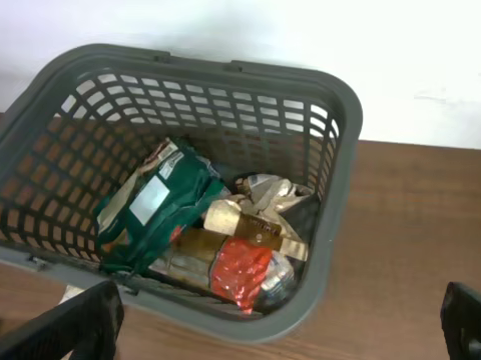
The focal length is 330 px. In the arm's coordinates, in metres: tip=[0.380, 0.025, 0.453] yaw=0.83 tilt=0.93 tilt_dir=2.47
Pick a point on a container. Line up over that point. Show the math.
Container: pixel (267, 116)
Going straight down, the gripper lands at: (309, 346)
Error right in the picture ≈ -0.048 m
Error up in the picture ≈ 0.285 m
Picture right, in the arm's axes = (cos(yaw), sin(yaw)) = (cos(0.83), sin(0.83)) = (0.675, 0.738)
Picture up, in the arm's axes = (-sin(yaw), cos(yaw)) = (-0.738, 0.675)
Move = error right * picture right + error up * picture up = -0.048 * (0.675, 0.738) + 0.285 * (-0.738, 0.675) = (-0.243, 0.157) m
Target = tip + move = (0.380, 0.025) + (-0.243, 0.157) = (0.137, 0.182) m
Length of the move = sqrt((-0.243)^2 + 0.157^2) = 0.289 m
Already lined up (within 0.02 m)? 0.289 >= 0.02, so no
